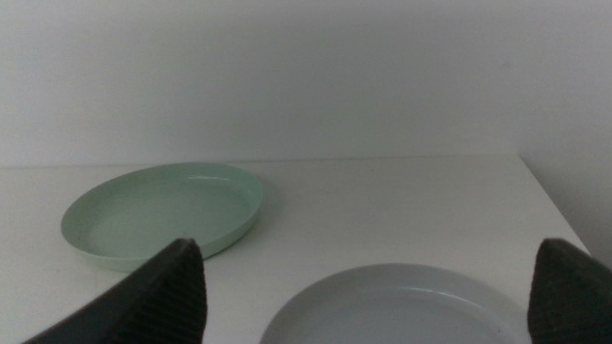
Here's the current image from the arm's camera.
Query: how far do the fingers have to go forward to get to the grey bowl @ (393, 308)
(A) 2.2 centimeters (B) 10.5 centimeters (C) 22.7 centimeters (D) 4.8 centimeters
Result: C
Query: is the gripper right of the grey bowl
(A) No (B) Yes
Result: A
